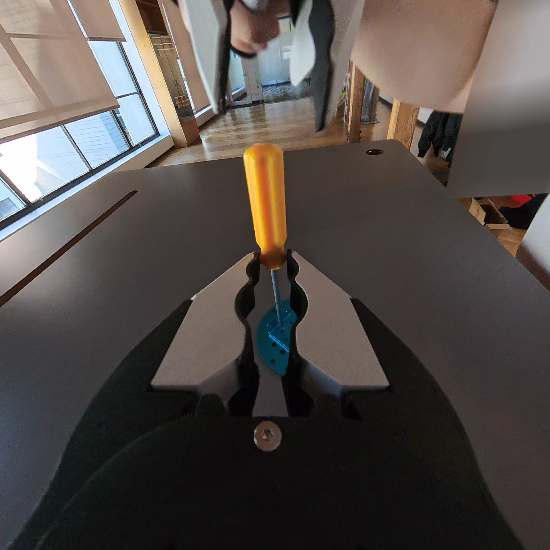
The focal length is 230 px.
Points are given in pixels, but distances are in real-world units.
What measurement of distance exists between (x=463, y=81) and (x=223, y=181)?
39.6 cm

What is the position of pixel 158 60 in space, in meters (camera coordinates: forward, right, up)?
(4.744, -2.400, 4.402)

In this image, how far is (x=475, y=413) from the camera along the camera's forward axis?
14.3cm

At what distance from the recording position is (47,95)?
3116 mm

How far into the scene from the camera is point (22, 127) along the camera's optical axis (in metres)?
2.88

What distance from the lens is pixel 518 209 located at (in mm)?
2086

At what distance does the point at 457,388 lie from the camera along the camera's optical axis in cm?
15.4

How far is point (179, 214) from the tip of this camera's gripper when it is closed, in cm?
31.7

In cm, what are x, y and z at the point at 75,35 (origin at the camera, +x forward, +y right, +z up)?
(343.2, -297.2, 356.9)

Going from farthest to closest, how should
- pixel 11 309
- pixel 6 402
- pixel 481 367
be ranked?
pixel 11 309 > pixel 6 402 > pixel 481 367

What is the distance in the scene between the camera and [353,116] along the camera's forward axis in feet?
12.76

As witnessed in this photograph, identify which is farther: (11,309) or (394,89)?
(11,309)

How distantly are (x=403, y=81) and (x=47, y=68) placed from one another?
5.01 m

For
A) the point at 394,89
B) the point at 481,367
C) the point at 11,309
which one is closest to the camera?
the point at 481,367

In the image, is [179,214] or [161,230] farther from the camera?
[179,214]

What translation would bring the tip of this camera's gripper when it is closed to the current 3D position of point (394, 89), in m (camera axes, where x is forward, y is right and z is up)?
(0.098, 0.131, 0.187)

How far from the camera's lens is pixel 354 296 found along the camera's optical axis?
0.22 m

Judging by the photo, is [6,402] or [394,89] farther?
[394,89]

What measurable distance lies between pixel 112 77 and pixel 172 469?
251.09 inches

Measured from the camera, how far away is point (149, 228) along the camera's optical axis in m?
0.38

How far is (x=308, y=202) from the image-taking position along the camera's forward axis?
14.61 inches

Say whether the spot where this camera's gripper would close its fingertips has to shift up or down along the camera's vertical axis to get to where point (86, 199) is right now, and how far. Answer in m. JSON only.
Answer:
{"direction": "up", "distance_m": 0.160}

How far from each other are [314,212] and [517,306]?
240 millimetres

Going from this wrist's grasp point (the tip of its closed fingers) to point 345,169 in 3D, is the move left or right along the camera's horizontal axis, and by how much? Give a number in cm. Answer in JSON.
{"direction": "right", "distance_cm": 13.5}

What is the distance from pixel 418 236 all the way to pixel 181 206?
38.4cm

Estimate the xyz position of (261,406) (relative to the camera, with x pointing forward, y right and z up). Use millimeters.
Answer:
(164, -10, -94)

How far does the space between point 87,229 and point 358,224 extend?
1.516 ft
